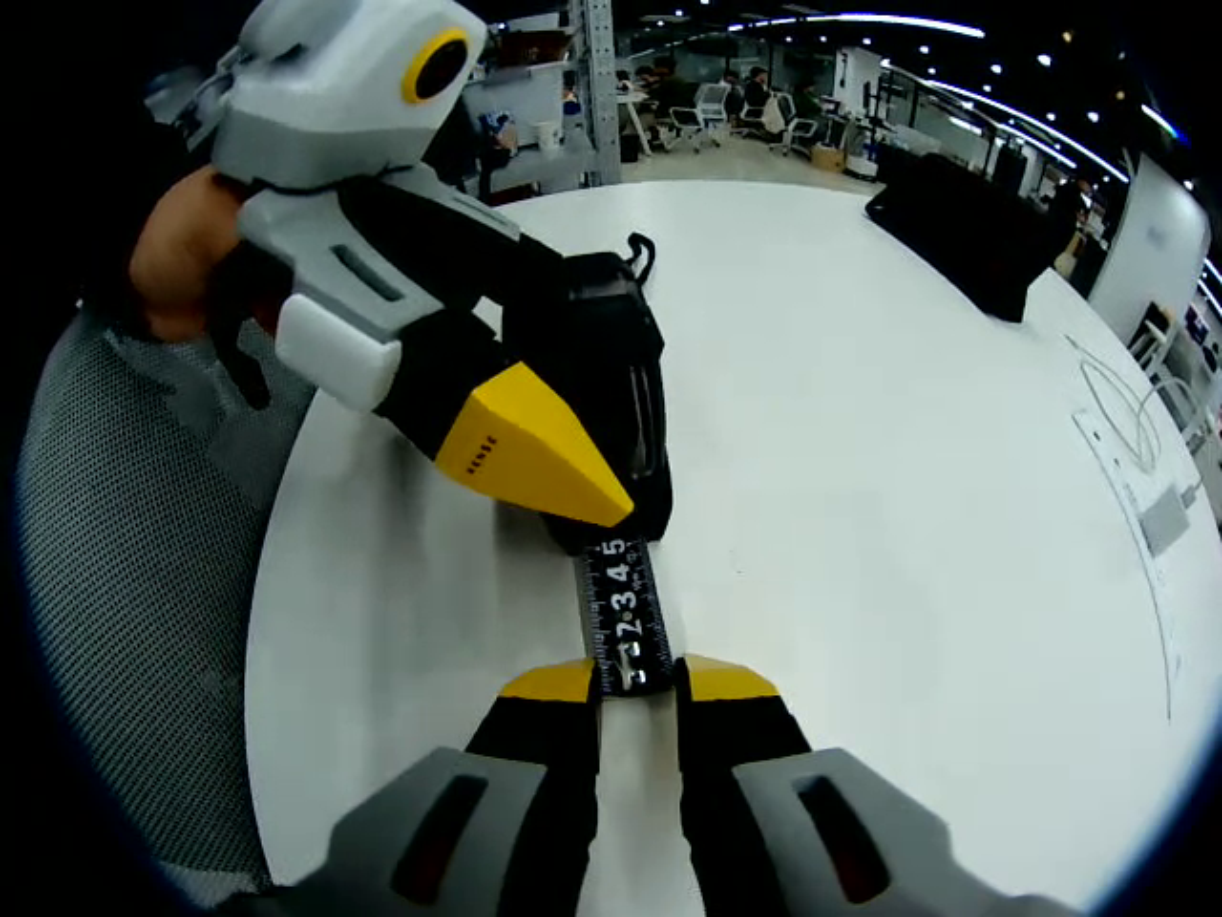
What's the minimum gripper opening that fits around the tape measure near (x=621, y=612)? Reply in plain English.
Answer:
Something like 0.024 metres.
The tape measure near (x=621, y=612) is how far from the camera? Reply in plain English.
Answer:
About 0.121 metres.
